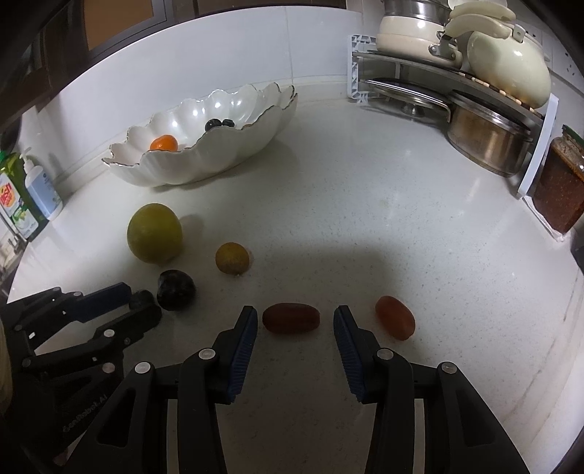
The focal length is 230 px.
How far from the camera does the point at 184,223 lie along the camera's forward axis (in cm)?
19.2

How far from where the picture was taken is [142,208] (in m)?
0.14

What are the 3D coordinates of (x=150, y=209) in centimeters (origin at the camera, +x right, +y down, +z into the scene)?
(-10.9, -3.1, 14.1)

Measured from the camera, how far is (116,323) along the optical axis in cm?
9.1

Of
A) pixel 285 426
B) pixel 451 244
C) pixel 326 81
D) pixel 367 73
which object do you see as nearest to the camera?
pixel 285 426

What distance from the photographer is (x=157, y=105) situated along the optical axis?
1.039 feet

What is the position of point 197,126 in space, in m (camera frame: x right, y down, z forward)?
(-0.174, -0.220, 0.328)

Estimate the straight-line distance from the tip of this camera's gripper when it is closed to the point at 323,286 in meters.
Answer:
0.03

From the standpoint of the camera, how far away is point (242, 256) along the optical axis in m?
0.14

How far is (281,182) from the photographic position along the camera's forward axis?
216 millimetres

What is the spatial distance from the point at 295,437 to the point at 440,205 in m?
0.22

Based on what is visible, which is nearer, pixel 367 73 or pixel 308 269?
pixel 308 269

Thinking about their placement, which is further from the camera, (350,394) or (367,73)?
(367,73)

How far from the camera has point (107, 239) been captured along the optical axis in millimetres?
193

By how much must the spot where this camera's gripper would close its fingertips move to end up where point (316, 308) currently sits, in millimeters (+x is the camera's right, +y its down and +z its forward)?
(12, -1, 4)

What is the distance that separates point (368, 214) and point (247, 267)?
106mm

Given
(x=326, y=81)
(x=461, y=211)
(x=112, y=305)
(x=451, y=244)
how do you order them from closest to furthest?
(x=112, y=305), (x=451, y=244), (x=461, y=211), (x=326, y=81)

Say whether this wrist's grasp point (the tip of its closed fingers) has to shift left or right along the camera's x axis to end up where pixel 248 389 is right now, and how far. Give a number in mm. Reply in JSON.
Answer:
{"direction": "left", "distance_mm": 27}

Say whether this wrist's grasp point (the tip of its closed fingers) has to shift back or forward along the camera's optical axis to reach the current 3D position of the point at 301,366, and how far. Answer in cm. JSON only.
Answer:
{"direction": "back", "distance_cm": 1.8}

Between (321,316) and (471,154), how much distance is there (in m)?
0.33

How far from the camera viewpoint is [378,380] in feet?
0.21

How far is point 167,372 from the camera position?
6.6 cm

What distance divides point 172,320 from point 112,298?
2.08 inches

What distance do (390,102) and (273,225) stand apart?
1.607 feet

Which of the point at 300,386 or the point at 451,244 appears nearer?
the point at 300,386

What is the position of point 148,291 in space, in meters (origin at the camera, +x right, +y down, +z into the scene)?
(-0.107, 0.030, 0.137)

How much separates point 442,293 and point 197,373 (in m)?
0.15
